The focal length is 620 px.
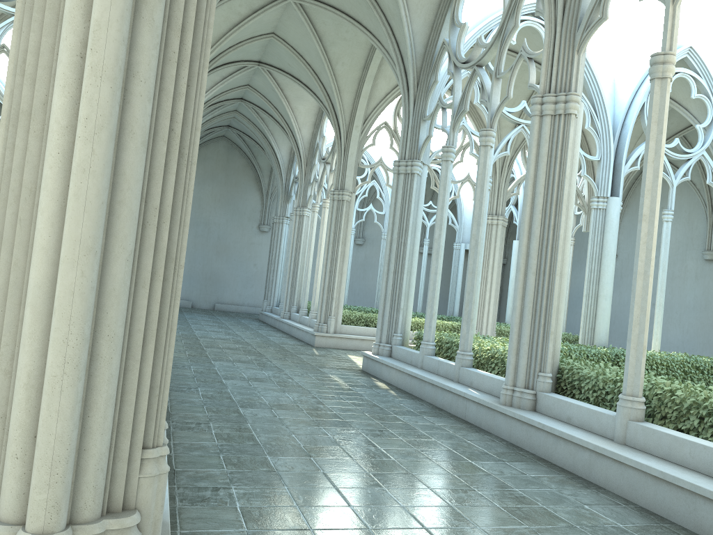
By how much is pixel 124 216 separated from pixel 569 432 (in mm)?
5094

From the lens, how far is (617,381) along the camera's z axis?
6.53 metres

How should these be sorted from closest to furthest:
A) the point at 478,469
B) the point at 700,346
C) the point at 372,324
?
1. the point at 478,469
2. the point at 372,324
3. the point at 700,346

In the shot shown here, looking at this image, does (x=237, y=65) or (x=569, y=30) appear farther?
(x=237, y=65)

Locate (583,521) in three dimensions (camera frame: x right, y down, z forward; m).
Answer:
(1.66, 1.86, 4.52)

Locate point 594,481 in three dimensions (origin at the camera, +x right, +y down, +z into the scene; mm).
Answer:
(2157, 1942, 5602)

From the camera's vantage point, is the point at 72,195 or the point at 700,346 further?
the point at 700,346

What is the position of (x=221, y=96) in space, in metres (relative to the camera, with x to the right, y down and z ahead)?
(-4.33, -5.50, 19.86)

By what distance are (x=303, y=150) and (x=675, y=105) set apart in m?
10.8

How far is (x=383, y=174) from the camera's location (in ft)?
83.7

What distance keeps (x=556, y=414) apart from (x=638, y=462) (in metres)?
1.62

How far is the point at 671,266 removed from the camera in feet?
70.9

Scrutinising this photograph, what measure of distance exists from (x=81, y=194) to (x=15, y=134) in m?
0.43

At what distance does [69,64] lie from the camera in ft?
7.00

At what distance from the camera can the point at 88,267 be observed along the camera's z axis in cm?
207

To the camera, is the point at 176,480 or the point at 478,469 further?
the point at 478,469

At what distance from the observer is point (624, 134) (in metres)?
13.3

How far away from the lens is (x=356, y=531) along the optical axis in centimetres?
386

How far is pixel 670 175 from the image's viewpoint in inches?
539

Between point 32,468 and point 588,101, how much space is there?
13146 millimetres

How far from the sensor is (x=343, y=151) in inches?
635

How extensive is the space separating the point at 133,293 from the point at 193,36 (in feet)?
3.39

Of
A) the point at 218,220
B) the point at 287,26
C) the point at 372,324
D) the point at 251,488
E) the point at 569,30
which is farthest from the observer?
the point at 218,220
